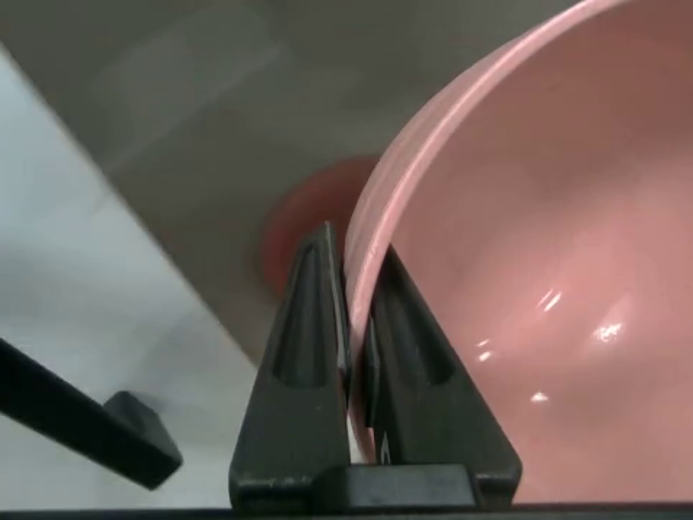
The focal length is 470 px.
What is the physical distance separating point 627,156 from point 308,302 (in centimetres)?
11.7

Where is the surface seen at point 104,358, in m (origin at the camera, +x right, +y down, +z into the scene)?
(-0.063, 0.026, 0.117)

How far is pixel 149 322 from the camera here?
12.3 centimetres

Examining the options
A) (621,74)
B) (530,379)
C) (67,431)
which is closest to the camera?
(67,431)

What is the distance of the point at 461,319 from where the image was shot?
16.1 cm

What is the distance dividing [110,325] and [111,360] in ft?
0.036

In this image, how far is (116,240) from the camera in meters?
0.107

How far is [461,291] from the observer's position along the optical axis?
15.9cm

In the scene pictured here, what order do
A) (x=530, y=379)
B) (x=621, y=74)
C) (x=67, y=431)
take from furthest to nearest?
(x=530, y=379) > (x=621, y=74) > (x=67, y=431)

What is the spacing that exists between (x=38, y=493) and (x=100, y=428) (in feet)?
0.159

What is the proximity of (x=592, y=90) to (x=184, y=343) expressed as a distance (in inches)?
5.28

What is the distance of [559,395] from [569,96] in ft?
0.316

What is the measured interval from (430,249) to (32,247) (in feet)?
0.349

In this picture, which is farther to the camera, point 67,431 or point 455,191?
point 455,191

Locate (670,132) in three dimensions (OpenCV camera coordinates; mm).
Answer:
(92, -37, 143)

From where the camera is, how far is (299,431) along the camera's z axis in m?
0.067

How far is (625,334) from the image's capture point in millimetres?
165

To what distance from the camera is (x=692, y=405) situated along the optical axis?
0.506 feet

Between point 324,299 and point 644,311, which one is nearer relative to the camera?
point 324,299

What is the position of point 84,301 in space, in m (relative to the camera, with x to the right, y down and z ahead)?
(-0.063, 0.010, 0.107)

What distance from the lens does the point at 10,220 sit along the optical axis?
8.8cm

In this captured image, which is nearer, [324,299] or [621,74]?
[324,299]

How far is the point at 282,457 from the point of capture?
6.4cm
